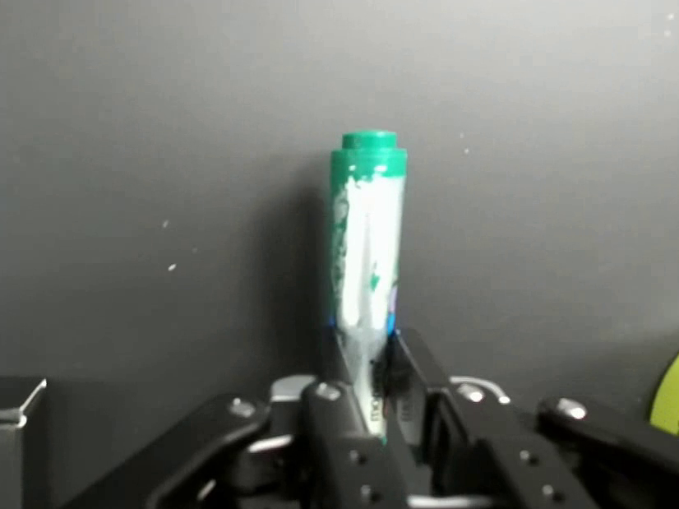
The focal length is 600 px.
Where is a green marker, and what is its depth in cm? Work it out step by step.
Location: (367, 239)
Edges: (328, 280), (397, 284)
Apparent size = sqrt((397 - 328)**2 + (284 - 280)**2) = 69 px
True size ~ 1.8 cm
Depth = focal length * true size / apparent size = 600 * 1.8 / 69 = 15.7 cm
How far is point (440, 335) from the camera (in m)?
0.20
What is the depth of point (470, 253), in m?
0.20
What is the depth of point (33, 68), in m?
0.17
